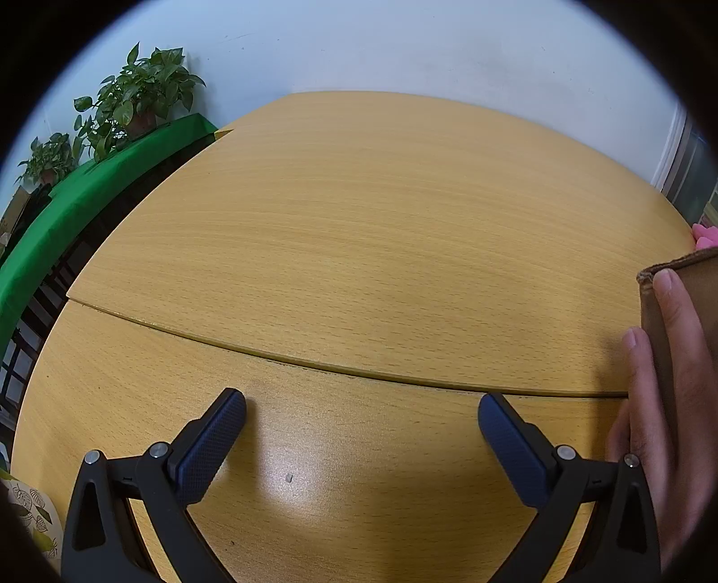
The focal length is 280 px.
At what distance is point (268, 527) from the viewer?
7.4 centimetres

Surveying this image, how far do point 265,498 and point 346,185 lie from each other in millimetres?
213

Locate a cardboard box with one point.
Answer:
(700, 287)

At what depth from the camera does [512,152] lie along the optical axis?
0.296 metres

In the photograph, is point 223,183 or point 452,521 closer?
point 452,521

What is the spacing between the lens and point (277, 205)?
0.620 ft

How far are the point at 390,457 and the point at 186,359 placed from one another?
104mm

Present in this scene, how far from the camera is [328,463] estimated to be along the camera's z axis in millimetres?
91

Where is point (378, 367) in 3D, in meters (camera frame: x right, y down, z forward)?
(0.007, 0.024, 0.114)

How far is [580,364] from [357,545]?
0.445 ft

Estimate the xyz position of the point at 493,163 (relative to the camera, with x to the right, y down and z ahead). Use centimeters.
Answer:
(15.2, -16.8, 25.8)

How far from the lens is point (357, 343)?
0.395 ft

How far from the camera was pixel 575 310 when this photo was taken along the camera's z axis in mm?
132

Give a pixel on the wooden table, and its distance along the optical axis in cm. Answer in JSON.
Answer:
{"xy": [359, 250], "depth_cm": 15.7}

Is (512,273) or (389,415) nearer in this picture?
(389,415)

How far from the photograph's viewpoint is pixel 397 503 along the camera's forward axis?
0.081 meters

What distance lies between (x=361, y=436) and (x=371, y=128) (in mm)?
361

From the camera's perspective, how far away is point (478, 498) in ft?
0.261

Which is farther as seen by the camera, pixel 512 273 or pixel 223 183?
pixel 223 183
